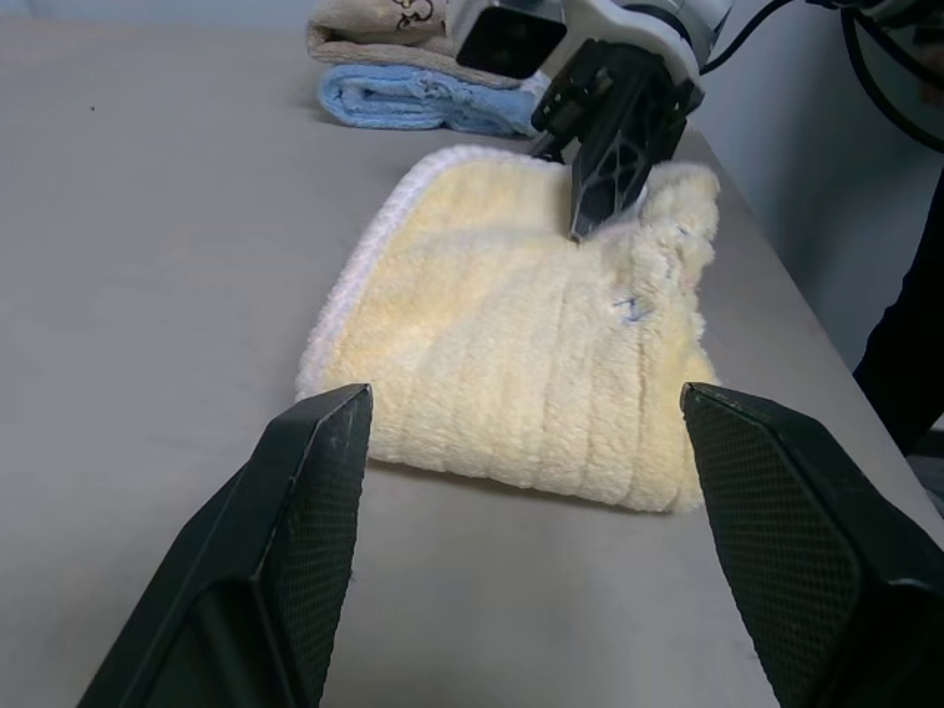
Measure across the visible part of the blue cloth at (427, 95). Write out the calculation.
Actual span ≈ 3.9 cm
Endpoints: (426, 128), (429, 71)
Span in the image = √((429 − 426)² + (128 − 71)²) = 57 px
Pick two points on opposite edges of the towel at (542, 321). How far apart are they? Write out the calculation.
Actual span ≈ 11.1 cm
Endpoints: (331, 295), (698, 341)
Span in the image = √((698 − 331)² + (341 − 295)²) = 370 px
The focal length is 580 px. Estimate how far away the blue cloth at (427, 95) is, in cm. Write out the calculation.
Distance from the camera = focal length × actual span / span in the image = 580 × 3.9 / 57 = 39.7 cm
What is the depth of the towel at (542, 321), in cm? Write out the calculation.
Distance from the camera = focal length × actual span / span in the image = 580 × 11.1 / 370 = 17.4 cm
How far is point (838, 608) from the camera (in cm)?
6.1
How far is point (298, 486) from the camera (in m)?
0.07
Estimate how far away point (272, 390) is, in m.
0.20
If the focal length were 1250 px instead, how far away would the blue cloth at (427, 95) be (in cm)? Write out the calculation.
Distance from the camera = focal length × actual span / span in the image = 1250 × 3.9 / 57 = 85.5 cm
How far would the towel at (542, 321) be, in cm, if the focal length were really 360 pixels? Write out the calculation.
Distance from the camera = focal length × actual span / span in the image = 360 × 11.1 / 370 = 10.8 cm
